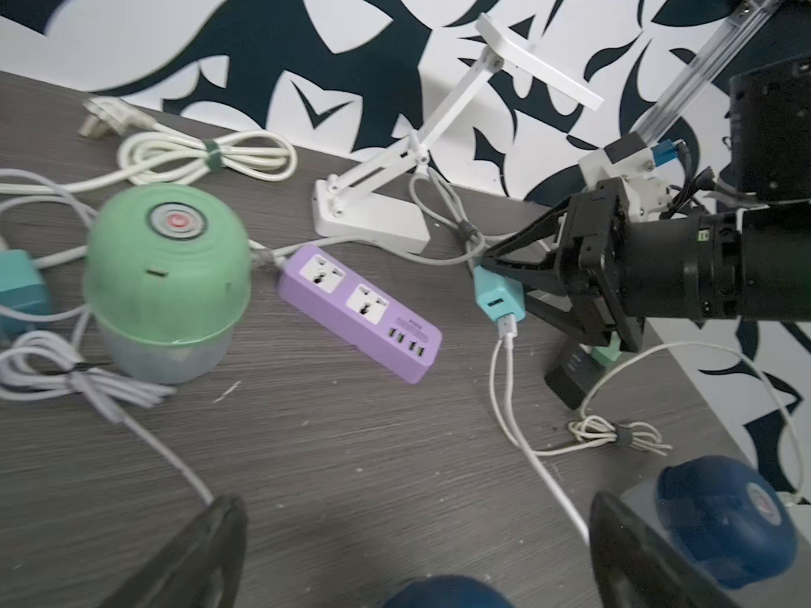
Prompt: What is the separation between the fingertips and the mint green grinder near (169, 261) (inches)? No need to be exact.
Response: The gap is 7 in.

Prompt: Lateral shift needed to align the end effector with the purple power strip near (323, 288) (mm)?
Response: 76 mm left, roughly.

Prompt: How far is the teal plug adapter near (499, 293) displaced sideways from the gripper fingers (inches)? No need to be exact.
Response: From here, 3 in right.

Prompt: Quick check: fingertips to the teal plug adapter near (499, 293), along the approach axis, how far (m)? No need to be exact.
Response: 0.19 m from the fingertips.

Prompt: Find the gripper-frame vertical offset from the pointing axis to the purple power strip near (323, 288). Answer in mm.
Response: You'd move 62 mm down.

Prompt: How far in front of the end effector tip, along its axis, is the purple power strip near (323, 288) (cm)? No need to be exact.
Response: The purple power strip near (323, 288): 25 cm.

